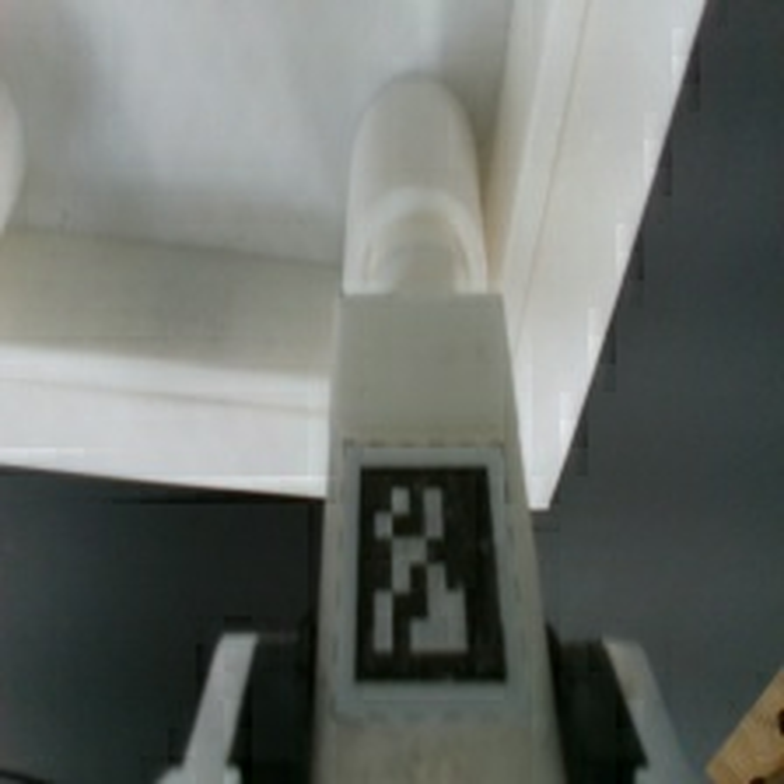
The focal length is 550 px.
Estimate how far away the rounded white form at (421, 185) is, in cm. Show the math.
Real span ≈ 3.0 cm
Opposite edges: (351, 185), (477, 185)
Span in pixels = 477 − 351 = 126 px
Depth = focal length × real span / span in pixels = 550 × 3.0 / 126 = 13.1 cm
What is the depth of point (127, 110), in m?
0.138
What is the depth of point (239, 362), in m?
0.142
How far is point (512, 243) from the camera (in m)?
0.124
